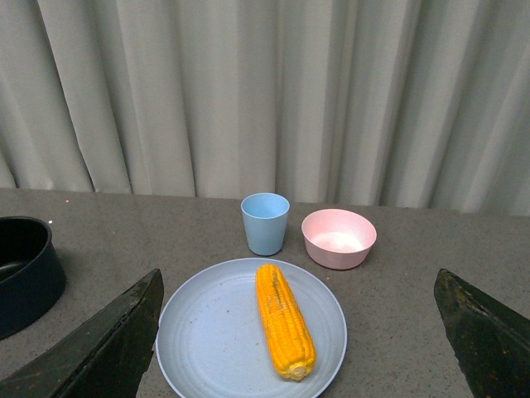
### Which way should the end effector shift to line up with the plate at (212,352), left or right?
left

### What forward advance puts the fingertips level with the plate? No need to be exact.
17 centimetres

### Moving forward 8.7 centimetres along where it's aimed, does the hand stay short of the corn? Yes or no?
yes

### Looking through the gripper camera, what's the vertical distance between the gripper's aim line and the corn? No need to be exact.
down 23 centimetres

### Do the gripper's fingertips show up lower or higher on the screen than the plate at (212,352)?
higher

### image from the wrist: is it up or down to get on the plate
down

